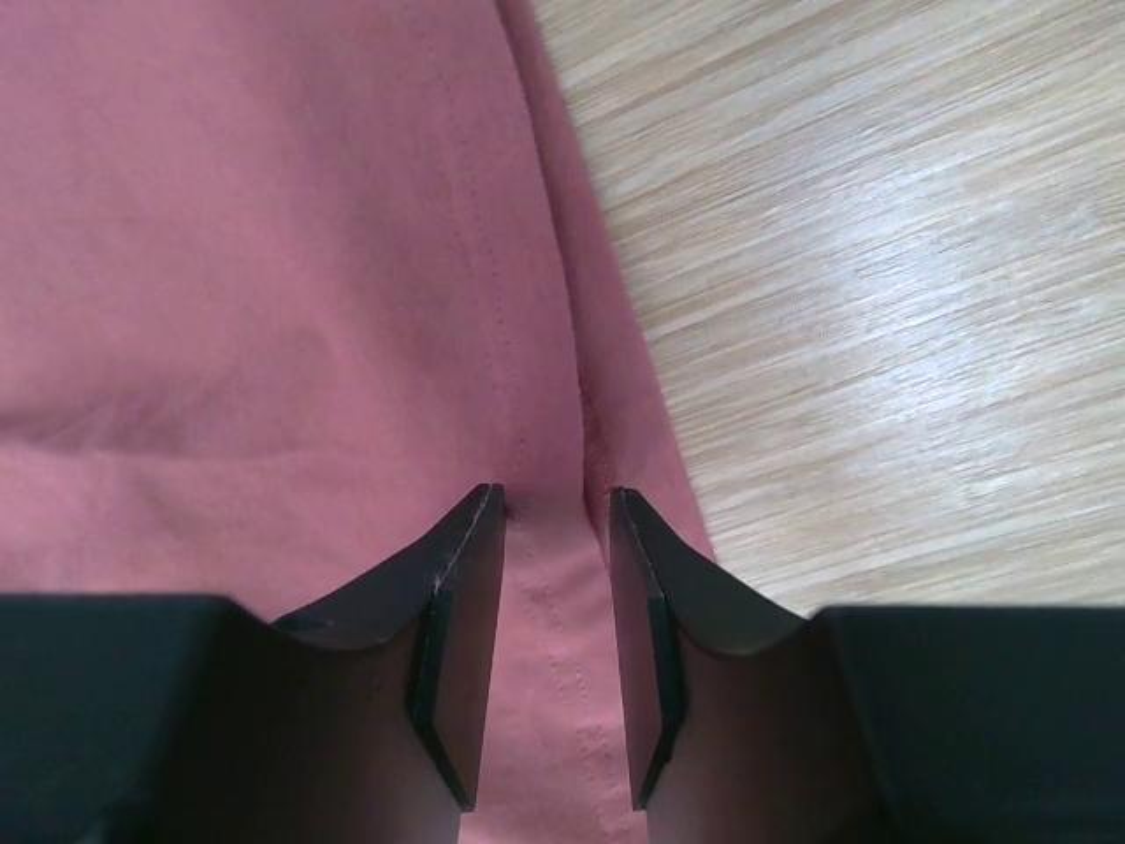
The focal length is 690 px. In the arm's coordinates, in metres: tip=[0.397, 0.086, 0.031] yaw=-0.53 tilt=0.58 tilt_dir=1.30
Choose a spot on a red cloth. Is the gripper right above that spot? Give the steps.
Red cloth: at (313, 299)
Spot straight below the gripper: (564, 476)
Offset right in the picture ~ -0.059 m
Offset up in the picture ~ 0.041 m
Picture right, in the arm's axes = (cos(yaw), sin(yaw)) = (cos(-0.53), sin(-0.53)) = (0.863, -0.506)
Picture up, in the arm's axes = (-sin(yaw), cos(yaw)) = (0.506, 0.863)
Move = offset right * picture right + offset up * picture up = -0.059 * (0.863, -0.506) + 0.041 * (0.506, 0.863) = (-0.030, 0.065) m
Goal = tip + move = (0.397, 0.086) + (-0.030, 0.065) = (0.367, 0.151) m
Length of the move = sqrt((-0.030)**2 + 0.065**2) = 0.072 m
Lined up (within 0.02 m)? 0.072 >= 0.02, so no
